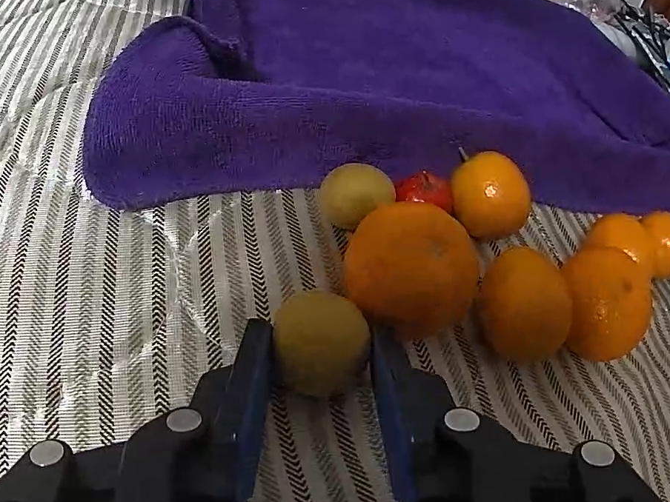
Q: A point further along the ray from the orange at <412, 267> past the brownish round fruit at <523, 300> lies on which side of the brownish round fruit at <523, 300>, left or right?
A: Right
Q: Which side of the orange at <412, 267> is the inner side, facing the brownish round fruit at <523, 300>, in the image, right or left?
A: Right
